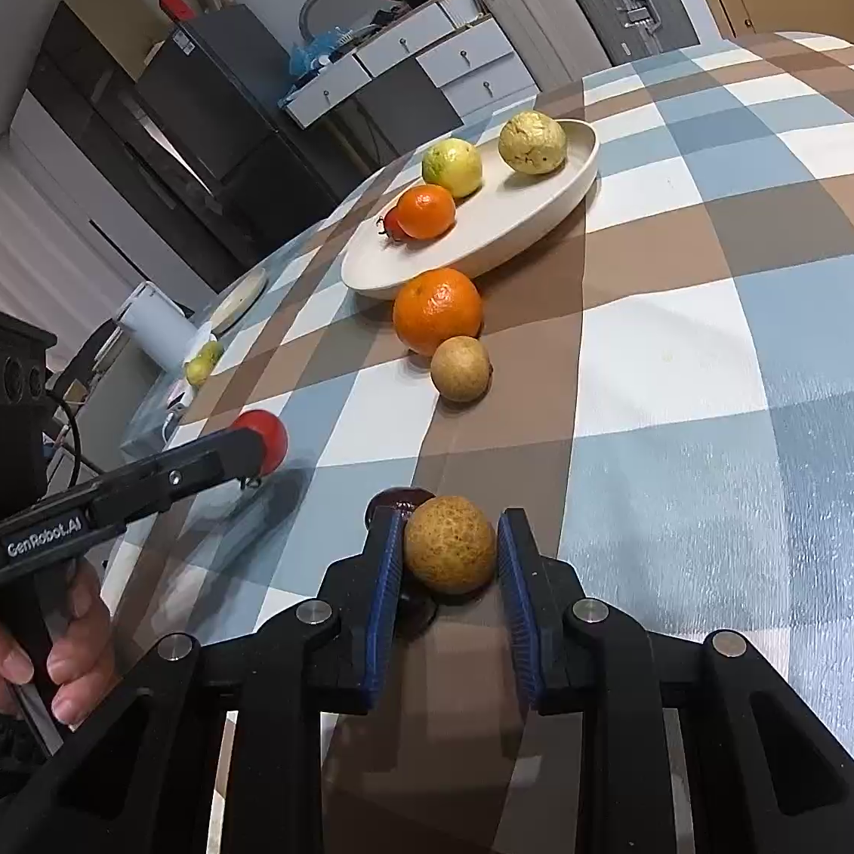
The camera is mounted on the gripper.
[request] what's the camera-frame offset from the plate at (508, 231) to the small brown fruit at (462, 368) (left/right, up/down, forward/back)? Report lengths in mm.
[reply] 23 millimetres to the left; 68 millimetres down; 31 millimetres back
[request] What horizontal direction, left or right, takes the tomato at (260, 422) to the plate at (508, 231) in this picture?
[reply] right
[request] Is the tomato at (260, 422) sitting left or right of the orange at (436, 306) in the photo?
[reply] left
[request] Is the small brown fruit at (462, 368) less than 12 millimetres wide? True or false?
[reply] false
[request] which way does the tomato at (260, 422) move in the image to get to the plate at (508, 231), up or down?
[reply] up
